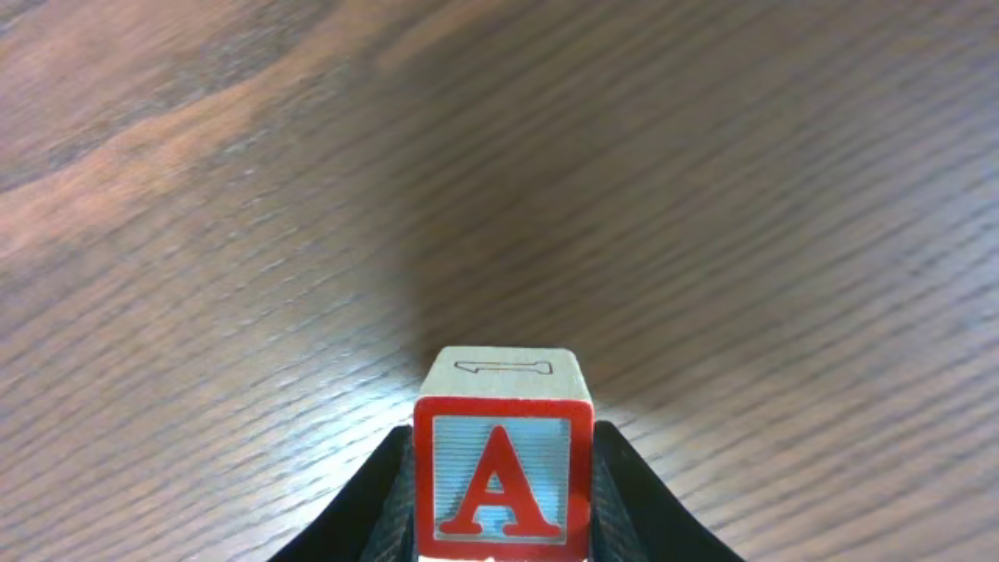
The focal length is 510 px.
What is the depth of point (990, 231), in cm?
10.1
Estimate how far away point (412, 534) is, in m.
0.09
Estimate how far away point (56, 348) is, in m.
0.12
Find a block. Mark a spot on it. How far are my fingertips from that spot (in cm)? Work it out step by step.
Where the fingertips would meet: pixel (493, 464), depth ≈ 9.5 cm
Block: pixel (504, 405), depth ≈ 8.2 cm
Forward = object depth - fingertip depth = 8.2 - 9.5 = -1.3 cm
Right of the fingertips ≈ 0.2 cm
Down from the fingertips ≈ -1.4 cm
Total distance = sqrt(forward^2 + right^2 + down^2) = sqrt((-1.3)^2 + 0.2^2 + (-1.4)^2) = 1.9 cm
